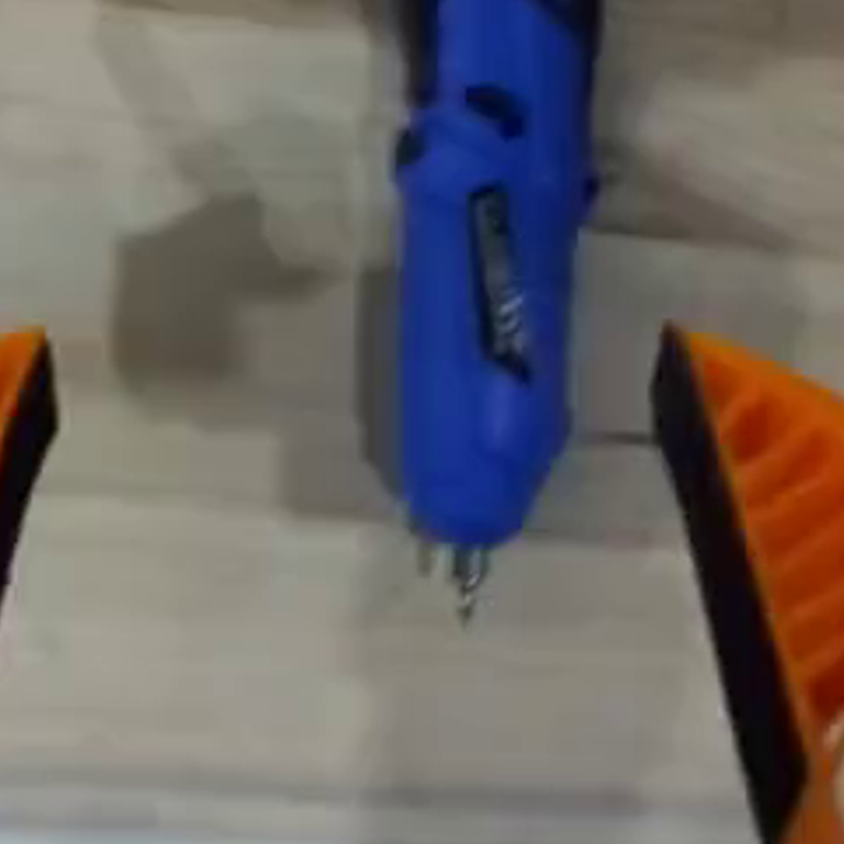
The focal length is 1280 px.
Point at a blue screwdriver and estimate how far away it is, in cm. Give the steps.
Location: (499, 162)
Edge pixels: (393, 166), (592, 175)
Size in the image = √((592 − 393)² + (175 − 166)²) = 199 px
Real size ≈ 5.2 cm
Depth = focal length × real size / size in the image = 1280 × 5.2 / 199 = 33.4 cm
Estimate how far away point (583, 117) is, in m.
0.337
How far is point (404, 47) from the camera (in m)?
0.358
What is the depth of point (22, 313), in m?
0.359
